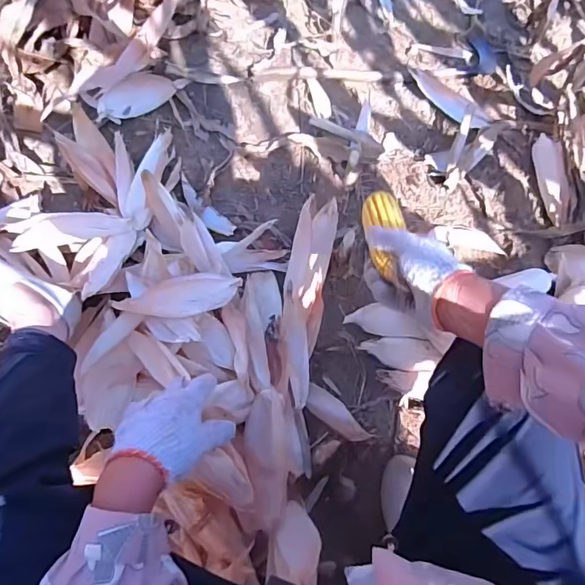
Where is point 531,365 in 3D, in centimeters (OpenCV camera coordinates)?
(18.9, 5.6, 38.0)

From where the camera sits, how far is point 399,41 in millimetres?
1179

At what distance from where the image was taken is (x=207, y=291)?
0.76 m

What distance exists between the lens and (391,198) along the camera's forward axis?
57.6 cm

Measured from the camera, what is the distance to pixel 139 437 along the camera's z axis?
1.459ft

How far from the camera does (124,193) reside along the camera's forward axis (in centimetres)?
87.2

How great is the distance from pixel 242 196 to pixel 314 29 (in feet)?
1.69

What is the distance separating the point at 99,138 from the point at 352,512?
0.79 m

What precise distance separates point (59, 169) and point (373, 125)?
68.4 cm

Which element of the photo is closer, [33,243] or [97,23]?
[33,243]

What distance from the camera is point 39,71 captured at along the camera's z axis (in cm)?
99.6

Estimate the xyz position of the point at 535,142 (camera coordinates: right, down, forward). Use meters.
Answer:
(0.540, -0.338, 1.037)

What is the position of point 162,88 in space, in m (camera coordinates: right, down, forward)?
(-0.287, -0.453, 1.018)

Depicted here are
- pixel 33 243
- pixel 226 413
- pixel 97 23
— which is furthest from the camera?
pixel 97 23

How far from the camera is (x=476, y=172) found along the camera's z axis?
1.02 meters

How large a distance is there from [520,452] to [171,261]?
0.63 m

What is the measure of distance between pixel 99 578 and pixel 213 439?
0.504ft

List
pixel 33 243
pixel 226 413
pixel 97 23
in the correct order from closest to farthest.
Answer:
pixel 226 413 → pixel 33 243 → pixel 97 23

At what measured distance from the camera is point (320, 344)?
88.7 cm

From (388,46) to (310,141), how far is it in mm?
391

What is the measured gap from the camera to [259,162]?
1019mm

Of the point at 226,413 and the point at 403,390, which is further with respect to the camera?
the point at 403,390
